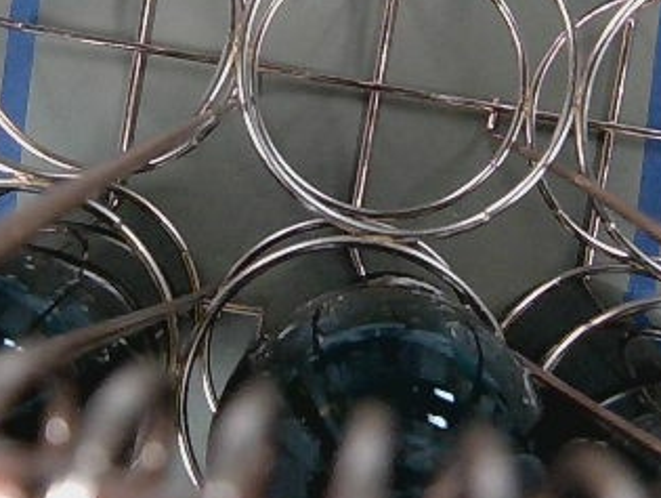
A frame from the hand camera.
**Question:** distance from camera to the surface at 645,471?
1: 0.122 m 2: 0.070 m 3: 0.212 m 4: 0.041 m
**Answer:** 3

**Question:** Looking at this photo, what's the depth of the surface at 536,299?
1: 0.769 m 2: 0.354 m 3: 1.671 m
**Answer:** 2

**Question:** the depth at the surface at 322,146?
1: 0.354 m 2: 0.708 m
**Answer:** 1

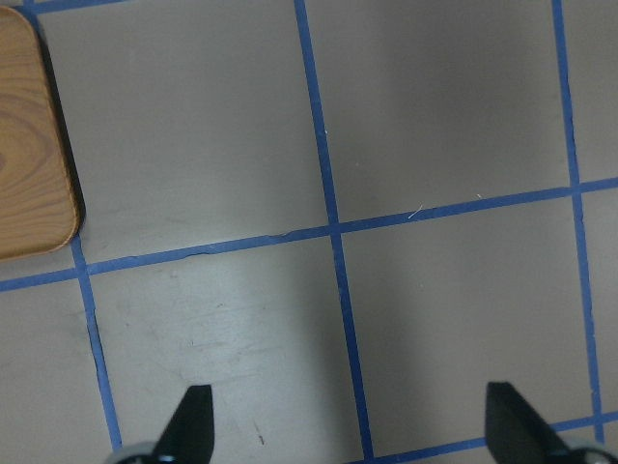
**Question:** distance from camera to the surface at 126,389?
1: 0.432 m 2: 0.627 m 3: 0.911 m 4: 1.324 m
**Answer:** 1

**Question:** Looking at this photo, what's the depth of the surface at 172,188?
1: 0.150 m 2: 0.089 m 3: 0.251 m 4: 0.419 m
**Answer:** 4

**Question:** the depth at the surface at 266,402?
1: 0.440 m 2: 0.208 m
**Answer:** 1

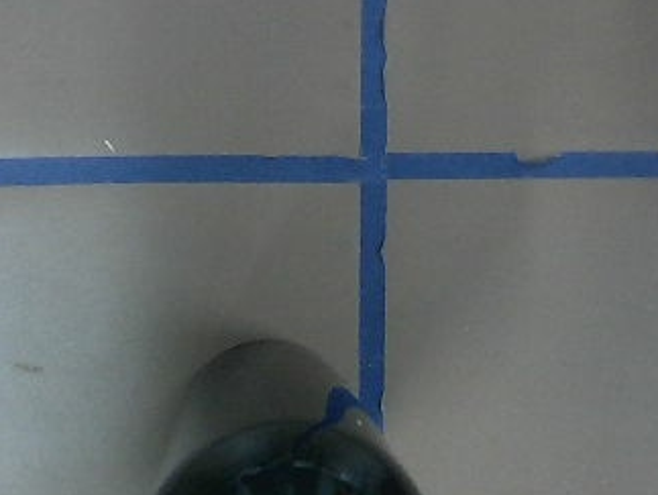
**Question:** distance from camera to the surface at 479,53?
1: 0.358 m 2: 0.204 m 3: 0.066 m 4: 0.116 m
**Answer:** 1

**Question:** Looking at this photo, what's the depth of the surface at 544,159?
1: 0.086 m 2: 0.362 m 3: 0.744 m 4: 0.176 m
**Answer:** 2

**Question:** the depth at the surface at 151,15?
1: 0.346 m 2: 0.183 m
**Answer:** 1

